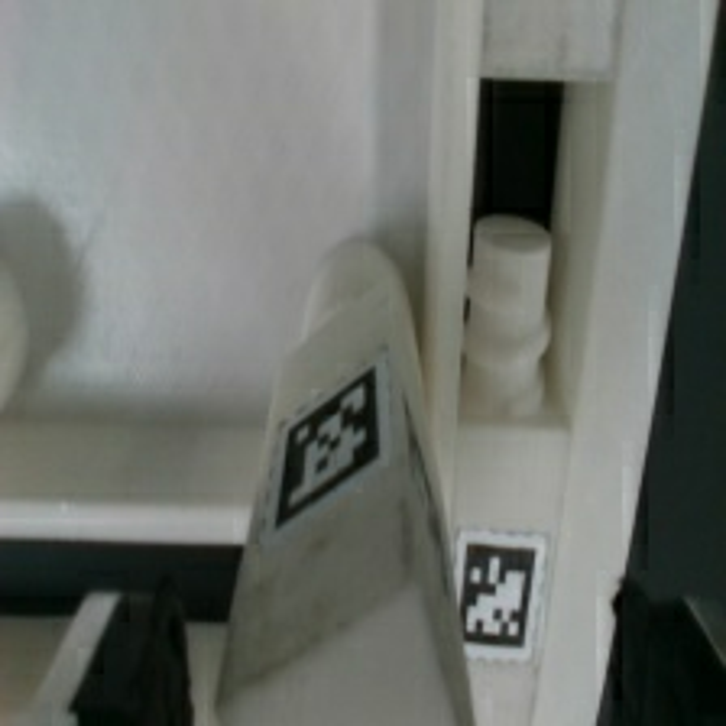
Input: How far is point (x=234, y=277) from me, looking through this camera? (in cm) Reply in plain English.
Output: I'd estimate 14.8 cm.
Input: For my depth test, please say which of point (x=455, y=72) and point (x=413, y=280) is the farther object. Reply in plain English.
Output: It's point (x=413, y=280).
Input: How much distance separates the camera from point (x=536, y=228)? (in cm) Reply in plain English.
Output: The camera is 13.9 cm from point (x=536, y=228).
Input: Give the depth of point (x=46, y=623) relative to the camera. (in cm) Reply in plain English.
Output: Depth: 17.8 cm.
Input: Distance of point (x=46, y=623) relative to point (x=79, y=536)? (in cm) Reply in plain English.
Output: Just about 5.4 cm.
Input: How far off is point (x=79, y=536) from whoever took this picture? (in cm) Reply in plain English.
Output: Somewhere near 14.1 cm.
